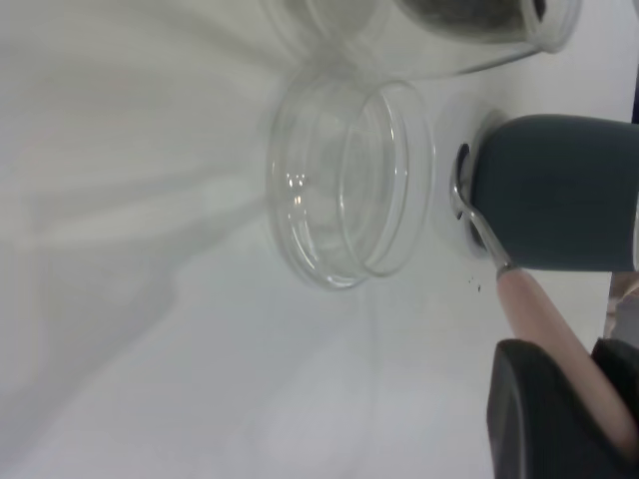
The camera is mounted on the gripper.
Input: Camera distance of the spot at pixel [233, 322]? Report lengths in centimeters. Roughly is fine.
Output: 20 centimeters.
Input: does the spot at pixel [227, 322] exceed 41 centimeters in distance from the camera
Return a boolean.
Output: False
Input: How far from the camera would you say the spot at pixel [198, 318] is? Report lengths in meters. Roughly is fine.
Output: 0.19 meters.
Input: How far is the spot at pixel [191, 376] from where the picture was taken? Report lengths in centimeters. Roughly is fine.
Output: 19 centimeters.
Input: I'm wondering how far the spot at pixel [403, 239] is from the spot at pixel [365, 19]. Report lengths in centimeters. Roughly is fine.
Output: 11 centimeters.
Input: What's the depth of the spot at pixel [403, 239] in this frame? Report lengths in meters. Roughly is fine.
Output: 0.30 meters.
